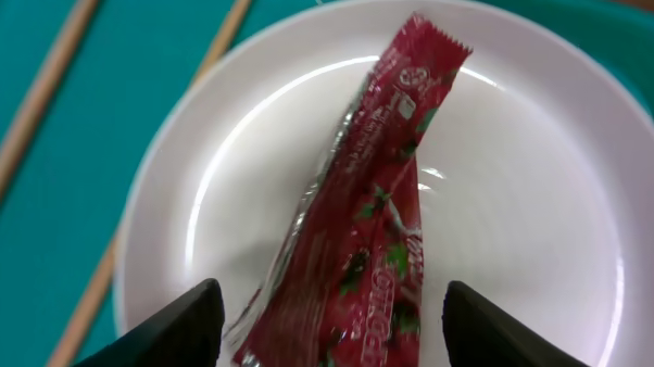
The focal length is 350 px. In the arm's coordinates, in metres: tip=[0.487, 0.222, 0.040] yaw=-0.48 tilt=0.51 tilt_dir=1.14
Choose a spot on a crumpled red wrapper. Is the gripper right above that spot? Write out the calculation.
Crumpled red wrapper: pixel (366, 215)
Going straight down, the gripper lands at: (333, 280)
Offset right in the image ≈ 0.010 m
Offset up in the image ≈ 0.021 m
Image right, in the arm's axes = (cos(yaw), sin(yaw)) = (cos(-0.48), sin(-0.48)) = (0.887, -0.462)
Image up, in the arm's axes = (-sin(yaw), cos(yaw)) = (0.462, 0.887)
Move = offset right × image right + offset up × image up = 0.010 × (0.887, -0.462) + 0.021 × (0.462, 0.887) = (0.019, 0.014) m
Target = tip + move = (0.487, 0.222) + (0.019, 0.014) = (0.506, 0.236) m
Length of the move = √(0.019² + 0.014²) = 0.024 m
Lined up (within 0.02 m)? 0.024 ≥ 0.02, so no
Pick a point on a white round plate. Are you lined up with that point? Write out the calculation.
White round plate: pixel (530, 226)
Going straight down, the gripper lands at: (333, 280)
Offset right in the image ≈ 0.068 m
Offset up in the image ≈ 0.019 m
Image right, in the arm's axes = (cos(yaw), sin(yaw)) = (cos(-0.48), sin(-0.48)) = (0.887, -0.462)
Image up, in the arm's axes = (-sin(yaw), cos(yaw)) = (0.462, 0.887)
Move = offset right × image right + offset up × image up = 0.068 × (0.887, -0.462) + 0.019 × (0.462, 0.887) = (0.069, -0.015) m
Target = tip + move = (0.487, 0.222) + (0.069, -0.015) = (0.556, 0.207) m
Length of the move = √(0.069² + (-0.015)²) = 0.071 m
Lined up (within 0.02 m)? 0.071 ≥ 0.02, so no
